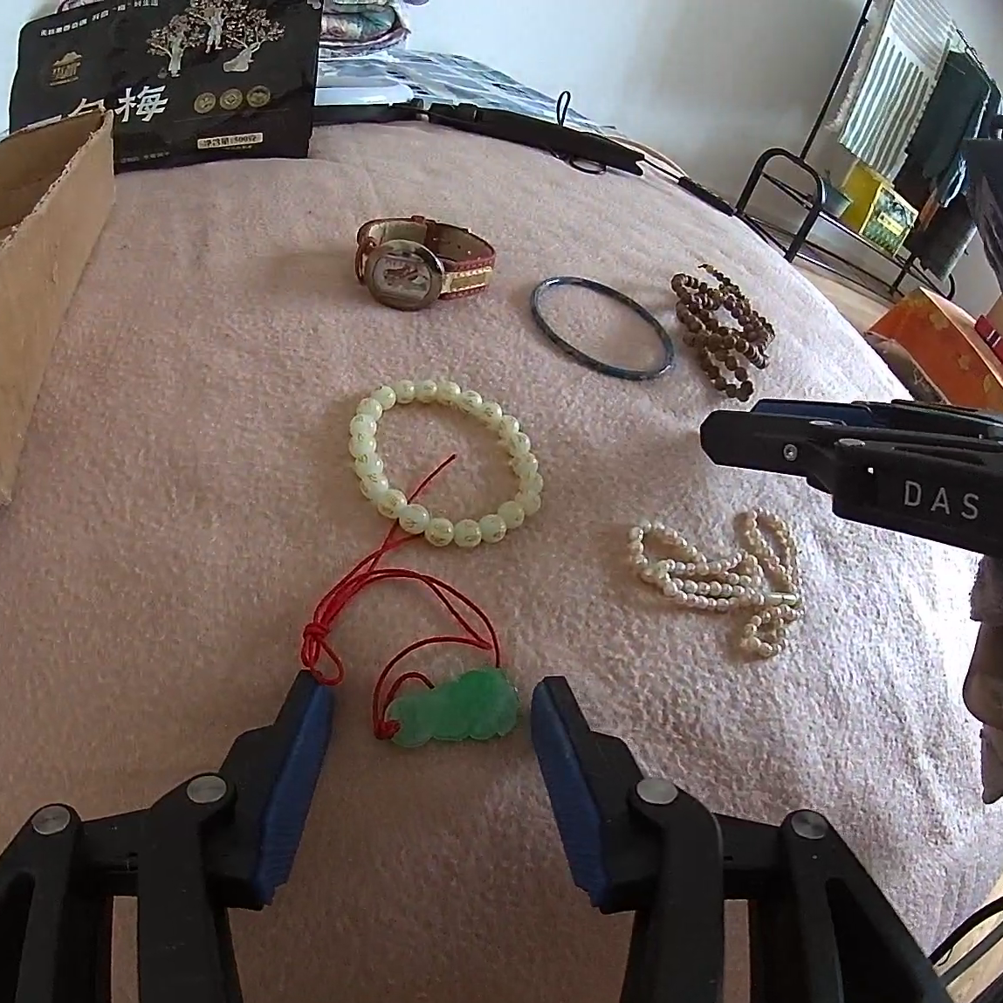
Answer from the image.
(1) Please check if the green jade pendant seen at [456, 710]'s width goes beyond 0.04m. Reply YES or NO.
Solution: NO.
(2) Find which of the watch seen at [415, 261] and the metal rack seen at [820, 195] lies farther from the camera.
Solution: The metal rack.
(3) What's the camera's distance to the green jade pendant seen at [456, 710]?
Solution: 0.120m.
